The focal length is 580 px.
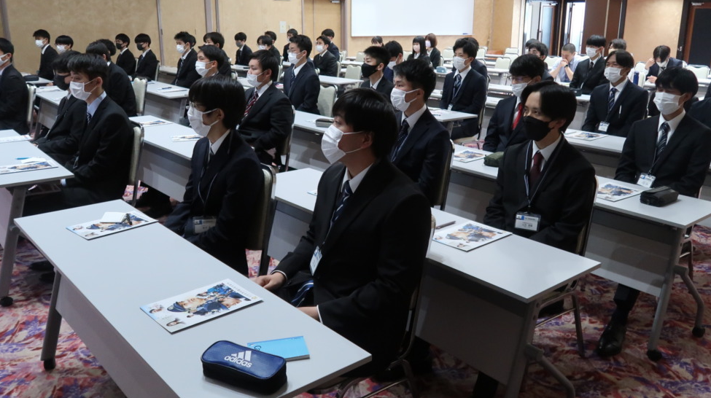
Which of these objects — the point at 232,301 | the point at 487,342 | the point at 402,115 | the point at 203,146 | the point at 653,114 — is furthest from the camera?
the point at 653,114

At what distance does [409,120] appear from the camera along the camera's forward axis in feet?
11.1

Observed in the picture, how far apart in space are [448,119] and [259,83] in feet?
5.81

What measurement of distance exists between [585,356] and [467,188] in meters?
1.35

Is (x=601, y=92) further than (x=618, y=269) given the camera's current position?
Yes

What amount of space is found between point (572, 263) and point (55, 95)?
20.1 ft

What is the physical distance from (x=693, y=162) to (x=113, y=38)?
1069cm

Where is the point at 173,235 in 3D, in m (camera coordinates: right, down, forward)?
(-0.75, 0.15, 2.42)

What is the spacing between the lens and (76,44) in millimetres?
10899

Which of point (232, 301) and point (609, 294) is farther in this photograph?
point (609, 294)

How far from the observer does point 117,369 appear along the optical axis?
7.26 feet

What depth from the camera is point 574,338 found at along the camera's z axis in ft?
10.5

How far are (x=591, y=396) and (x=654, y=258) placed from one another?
0.79m

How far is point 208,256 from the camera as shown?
222 centimetres

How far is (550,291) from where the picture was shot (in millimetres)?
2056

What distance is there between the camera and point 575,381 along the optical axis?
9.13ft

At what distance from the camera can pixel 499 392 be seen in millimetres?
2701

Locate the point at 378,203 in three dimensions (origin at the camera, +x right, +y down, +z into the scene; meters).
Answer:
(0.08, 0.01, 2.00)

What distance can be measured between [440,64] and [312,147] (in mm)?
6897

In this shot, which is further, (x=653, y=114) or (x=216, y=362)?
(x=653, y=114)

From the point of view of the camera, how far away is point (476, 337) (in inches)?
92.3

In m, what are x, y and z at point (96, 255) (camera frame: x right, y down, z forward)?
(-0.97, 0.21, 2.21)

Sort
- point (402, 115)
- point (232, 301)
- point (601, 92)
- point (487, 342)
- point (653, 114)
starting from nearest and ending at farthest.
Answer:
point (232, 301) < point (487, 342) < point (402, 115) < point (601, 92) < point (653, 114)
